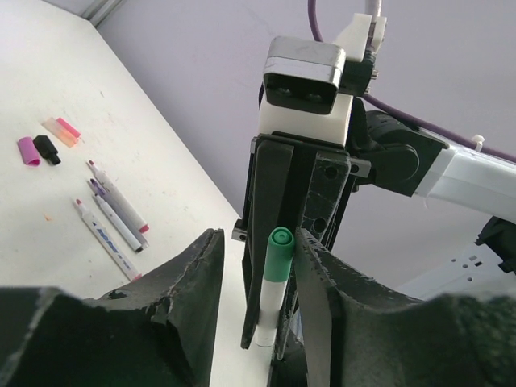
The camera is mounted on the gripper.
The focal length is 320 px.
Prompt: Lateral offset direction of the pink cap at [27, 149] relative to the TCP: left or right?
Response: left

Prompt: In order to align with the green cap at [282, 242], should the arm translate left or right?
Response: right

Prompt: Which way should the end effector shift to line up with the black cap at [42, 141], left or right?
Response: left

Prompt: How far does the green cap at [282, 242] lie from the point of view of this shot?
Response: 14.3 centimetres

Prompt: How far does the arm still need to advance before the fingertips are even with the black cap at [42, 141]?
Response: 17.7 centimetres

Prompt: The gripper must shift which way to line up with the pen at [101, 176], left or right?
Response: left

